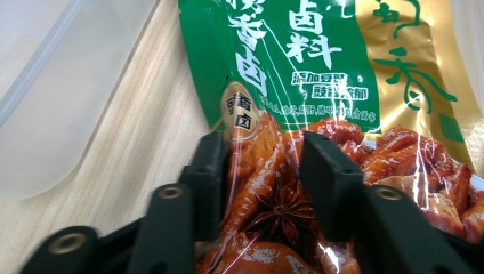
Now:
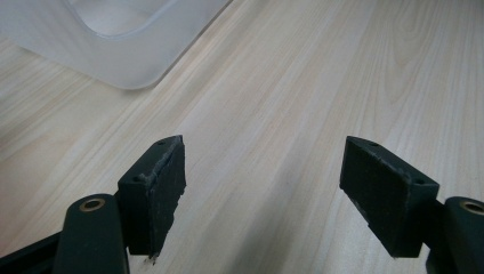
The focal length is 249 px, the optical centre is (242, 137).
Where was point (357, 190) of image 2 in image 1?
on the gripper
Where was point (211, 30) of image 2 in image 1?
[147, 46]
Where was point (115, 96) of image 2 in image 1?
[12, 204]
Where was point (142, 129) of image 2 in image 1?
hidden
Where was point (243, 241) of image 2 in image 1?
out of view
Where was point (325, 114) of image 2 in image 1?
hidden
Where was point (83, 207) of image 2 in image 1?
on the gripper
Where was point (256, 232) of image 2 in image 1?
out of view
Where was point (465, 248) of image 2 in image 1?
on the gripper
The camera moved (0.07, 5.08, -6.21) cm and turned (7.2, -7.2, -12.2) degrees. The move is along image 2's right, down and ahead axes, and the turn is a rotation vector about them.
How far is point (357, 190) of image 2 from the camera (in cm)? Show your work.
In image 1: it moves with the camera, so can't triangulate
Estimated depth ≈ 9.2 cm
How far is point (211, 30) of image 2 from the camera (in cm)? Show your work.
In image 1: (147, 46)
Lens distortion: small
With the camera's turn undone = (147, 46) rotated by (-7.2, 7.2, 12.2) degrees = (201, 69)
Parallax in y = 69 − 30 = 39 px
Pixels from centre = 69 − 137 = -68 px
Depth = (focal length × move down − pixels from centre × move ahead) ÷ parallax = (249 × 5.08 − (-68) × (-6.21)) ÷ 39 = (1264.92 − 422.28) ÷ 39 = 842.64 ÷ 39 = 21.6 cm
